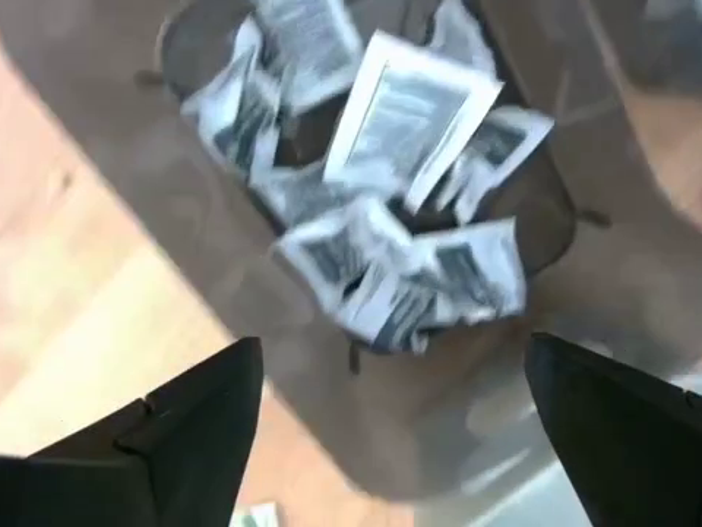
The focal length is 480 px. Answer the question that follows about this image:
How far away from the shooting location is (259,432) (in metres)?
0.240

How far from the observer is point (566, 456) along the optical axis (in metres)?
0.090

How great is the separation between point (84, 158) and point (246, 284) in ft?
0.279

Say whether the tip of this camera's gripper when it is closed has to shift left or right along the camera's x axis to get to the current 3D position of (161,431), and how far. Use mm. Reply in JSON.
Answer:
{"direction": "left", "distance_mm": 35}

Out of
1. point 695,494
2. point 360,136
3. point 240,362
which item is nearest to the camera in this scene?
point 695,494

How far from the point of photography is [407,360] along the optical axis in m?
0.232

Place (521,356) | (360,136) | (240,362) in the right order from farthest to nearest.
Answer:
(521,356) → (360,136) → (240,362)

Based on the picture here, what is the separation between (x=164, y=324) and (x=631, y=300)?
0.222 meters

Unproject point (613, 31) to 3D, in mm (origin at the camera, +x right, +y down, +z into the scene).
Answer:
(105, -93, 189)

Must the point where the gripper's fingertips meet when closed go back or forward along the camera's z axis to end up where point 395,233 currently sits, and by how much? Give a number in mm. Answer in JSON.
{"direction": "forward", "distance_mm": 85}

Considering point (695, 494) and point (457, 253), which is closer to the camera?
point (695, 494)

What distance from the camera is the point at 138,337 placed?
221mm

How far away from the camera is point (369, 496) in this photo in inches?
10.13

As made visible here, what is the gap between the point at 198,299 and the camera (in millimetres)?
216

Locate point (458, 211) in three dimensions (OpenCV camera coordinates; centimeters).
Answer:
(4.5, -2.2, 19.8)

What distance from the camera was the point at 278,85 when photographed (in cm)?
17.3

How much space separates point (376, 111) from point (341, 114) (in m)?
0.014

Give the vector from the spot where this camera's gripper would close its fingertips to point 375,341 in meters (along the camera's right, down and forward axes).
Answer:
(0.002, 0.016, 0.112)

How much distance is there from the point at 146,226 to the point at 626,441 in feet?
0.628

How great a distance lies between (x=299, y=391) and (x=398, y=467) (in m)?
0.071

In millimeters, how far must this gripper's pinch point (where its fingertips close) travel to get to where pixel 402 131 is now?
100

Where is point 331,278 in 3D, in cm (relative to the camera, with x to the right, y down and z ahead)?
(-0.9, 0.7, 20.8)

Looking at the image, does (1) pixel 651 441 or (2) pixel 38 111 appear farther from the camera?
(2) pixel 38 111

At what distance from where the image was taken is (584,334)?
0.231 m

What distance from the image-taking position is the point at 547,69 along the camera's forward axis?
192 mm

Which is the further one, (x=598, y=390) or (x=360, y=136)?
(x=360, y=136)

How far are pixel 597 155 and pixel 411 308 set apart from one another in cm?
10.4
